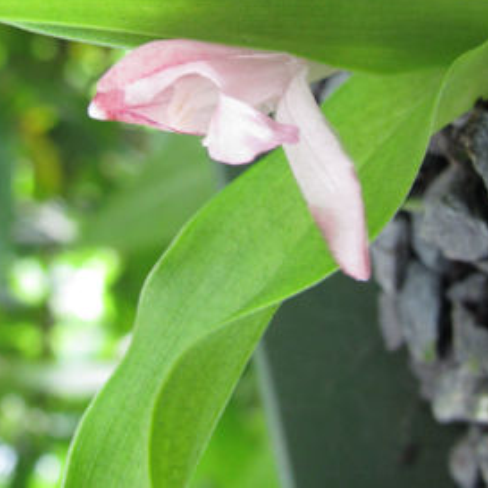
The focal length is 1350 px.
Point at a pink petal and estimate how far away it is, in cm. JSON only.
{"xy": [326, 179], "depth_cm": 14.3}
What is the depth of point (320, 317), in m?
0.21
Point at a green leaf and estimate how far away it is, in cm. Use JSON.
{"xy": [265, 267], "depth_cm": 15.7}
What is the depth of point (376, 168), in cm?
16.1
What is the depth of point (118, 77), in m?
0.15
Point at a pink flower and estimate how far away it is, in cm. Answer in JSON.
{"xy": [244, 122], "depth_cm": 14.3}
